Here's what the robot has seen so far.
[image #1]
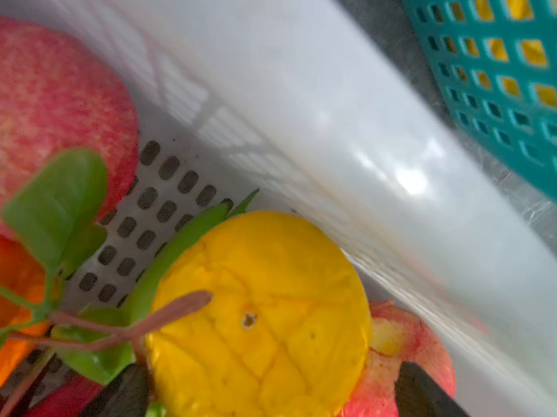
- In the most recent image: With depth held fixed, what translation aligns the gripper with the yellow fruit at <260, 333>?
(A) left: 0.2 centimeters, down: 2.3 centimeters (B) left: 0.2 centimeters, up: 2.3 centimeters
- (B) left: 0.2 centimeters, up: 2.3 centimeters
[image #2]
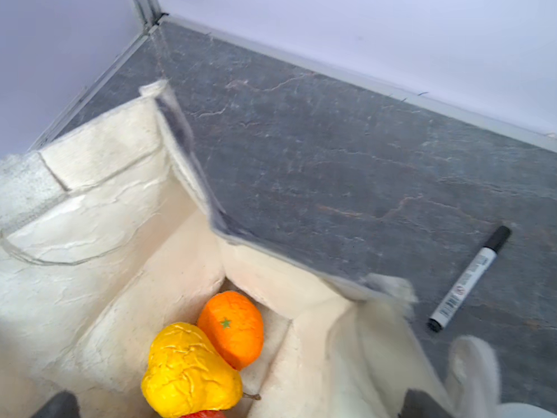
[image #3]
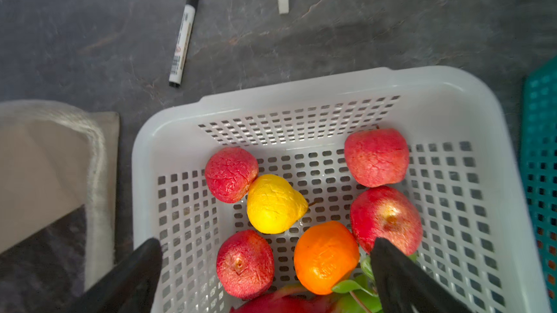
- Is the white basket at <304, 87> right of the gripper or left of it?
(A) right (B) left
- (A) right
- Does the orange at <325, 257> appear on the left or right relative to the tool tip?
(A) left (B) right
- (B) right
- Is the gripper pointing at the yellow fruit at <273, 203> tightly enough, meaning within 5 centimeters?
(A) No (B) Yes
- (A) No
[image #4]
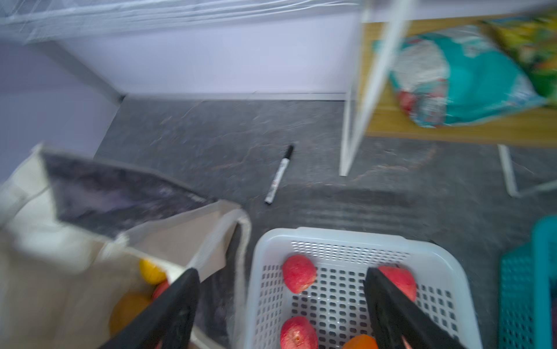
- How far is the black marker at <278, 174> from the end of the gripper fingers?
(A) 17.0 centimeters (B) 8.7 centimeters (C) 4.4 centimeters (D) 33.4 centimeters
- (D) 33.4 centimeters
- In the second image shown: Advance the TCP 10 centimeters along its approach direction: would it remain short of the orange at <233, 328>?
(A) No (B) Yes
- (B) Yes
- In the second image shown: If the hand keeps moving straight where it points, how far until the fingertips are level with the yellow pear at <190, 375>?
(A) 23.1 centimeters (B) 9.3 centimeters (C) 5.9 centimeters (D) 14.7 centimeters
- (D) 14.7 centimeters
